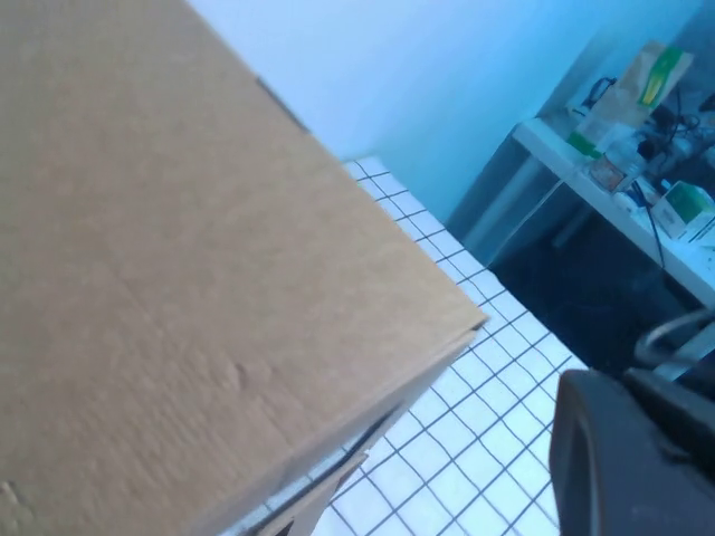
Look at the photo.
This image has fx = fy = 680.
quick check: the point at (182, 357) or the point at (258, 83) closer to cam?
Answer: The point at (182, 357)
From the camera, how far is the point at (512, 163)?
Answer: Approx. 133.4 cm
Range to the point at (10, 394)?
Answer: Approx. 22.4 cm
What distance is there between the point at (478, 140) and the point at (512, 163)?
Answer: Approx. 20.9 cm
